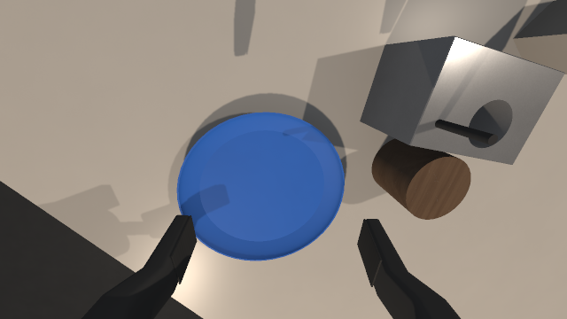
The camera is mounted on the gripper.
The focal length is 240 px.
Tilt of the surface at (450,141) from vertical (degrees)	90
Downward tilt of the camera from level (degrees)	67
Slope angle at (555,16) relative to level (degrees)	90
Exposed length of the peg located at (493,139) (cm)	3
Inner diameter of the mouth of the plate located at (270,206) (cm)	13
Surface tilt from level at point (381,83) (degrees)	90
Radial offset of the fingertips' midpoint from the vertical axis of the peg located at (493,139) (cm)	10
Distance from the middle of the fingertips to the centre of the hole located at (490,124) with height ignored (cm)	13
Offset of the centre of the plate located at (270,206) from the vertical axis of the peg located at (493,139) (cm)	11
